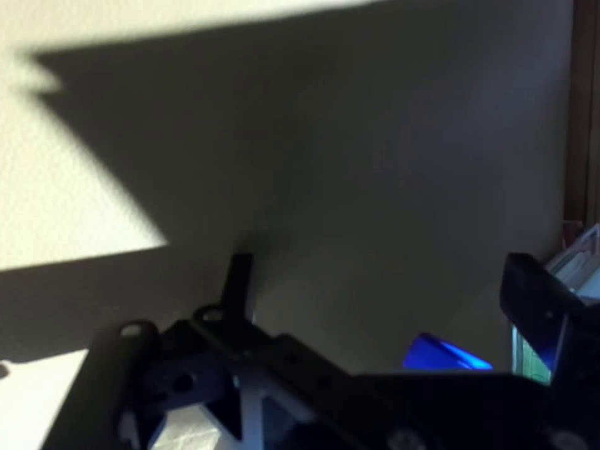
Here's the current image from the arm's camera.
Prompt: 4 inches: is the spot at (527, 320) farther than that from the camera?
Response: yep

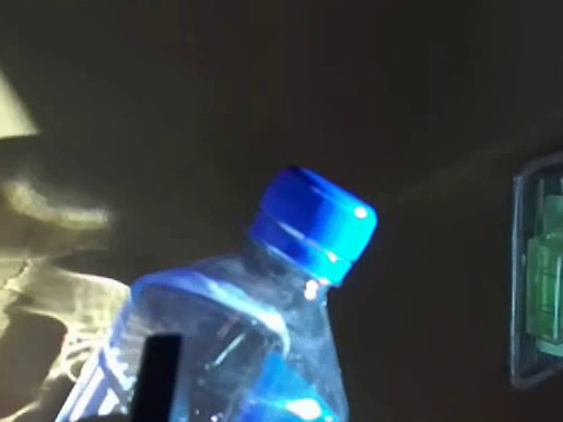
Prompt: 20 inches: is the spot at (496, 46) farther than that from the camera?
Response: nope

